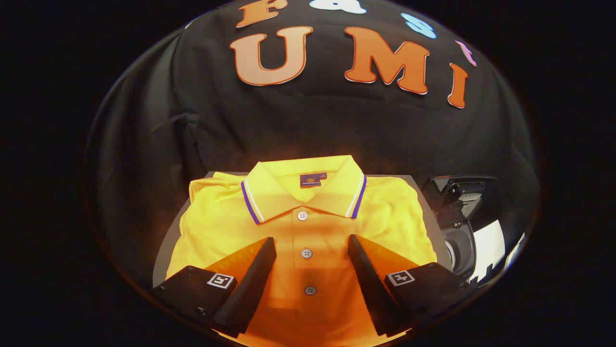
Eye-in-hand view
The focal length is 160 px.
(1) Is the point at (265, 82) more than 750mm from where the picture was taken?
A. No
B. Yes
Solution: A. No
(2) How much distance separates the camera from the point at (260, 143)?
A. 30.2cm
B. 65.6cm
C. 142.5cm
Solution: B. 65.6cm
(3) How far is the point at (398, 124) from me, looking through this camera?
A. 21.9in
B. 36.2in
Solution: A. 21.9in
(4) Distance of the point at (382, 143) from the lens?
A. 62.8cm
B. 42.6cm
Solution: A. 62.8cm
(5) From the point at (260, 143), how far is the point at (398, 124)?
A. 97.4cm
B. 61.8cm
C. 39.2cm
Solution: B. 61.8cm
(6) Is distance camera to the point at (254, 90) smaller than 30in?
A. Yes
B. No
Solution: A. Yes
